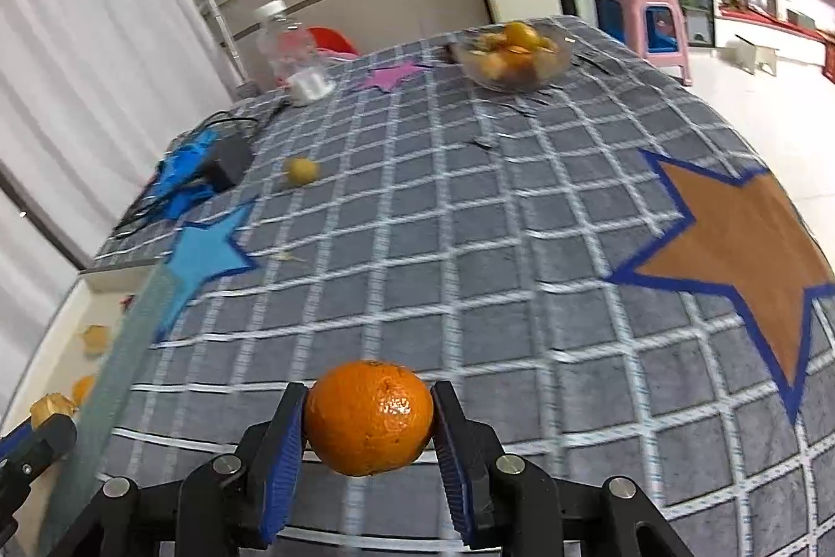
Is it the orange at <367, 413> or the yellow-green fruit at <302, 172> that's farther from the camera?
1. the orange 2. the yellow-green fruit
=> 2
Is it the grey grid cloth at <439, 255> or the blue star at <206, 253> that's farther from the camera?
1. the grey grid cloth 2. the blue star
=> 2
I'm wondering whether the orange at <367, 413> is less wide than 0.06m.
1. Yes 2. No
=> 1
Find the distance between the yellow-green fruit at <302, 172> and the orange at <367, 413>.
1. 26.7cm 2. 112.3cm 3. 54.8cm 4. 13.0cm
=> 1
